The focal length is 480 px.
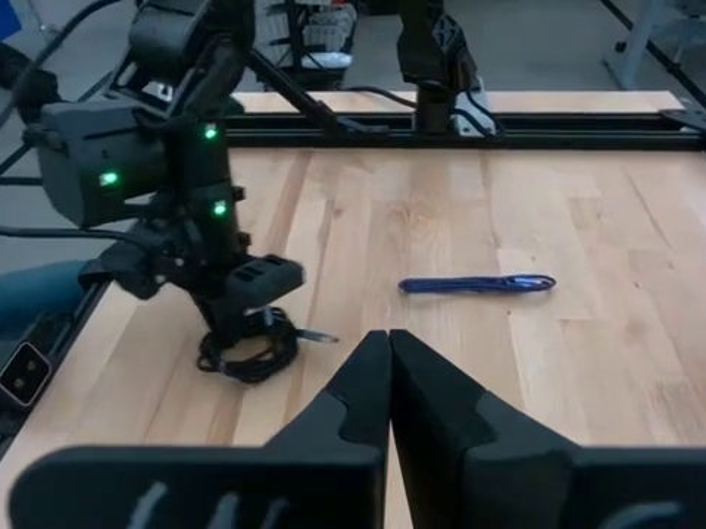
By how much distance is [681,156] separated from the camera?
0.642 meters

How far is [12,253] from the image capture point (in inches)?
72.17

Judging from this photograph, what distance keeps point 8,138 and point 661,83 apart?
3597mm

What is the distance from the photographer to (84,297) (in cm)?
49.5

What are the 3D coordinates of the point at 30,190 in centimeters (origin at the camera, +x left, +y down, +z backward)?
(149.9, -34.5, -214.6)

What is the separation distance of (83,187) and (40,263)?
6.008 feet

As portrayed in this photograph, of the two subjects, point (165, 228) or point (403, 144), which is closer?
point (165, 228)

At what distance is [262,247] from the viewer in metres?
0.538

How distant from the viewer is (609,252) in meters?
0.515

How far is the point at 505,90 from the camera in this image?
2.694 metres

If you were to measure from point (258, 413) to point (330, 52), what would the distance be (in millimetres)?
2690

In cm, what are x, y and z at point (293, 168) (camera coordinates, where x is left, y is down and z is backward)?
(8.3, -13.3, -65.5)

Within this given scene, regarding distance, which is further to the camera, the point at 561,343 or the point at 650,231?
the point at 650,231

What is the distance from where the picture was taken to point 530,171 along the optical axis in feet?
2.059

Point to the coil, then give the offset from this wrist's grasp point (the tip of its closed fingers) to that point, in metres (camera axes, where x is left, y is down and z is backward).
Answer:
(252,354), offset (0.095, 0.060, -0.302)

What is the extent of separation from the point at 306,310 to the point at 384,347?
380mm

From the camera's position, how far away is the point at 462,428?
0.205 ft

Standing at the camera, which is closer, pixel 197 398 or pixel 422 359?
pixel 422 359
